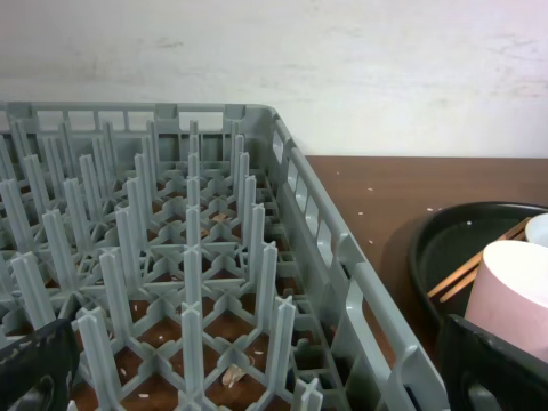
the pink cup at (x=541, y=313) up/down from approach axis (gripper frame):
down by 8.7 cm
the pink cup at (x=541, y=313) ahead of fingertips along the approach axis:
10.4 cm
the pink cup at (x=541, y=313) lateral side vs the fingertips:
right
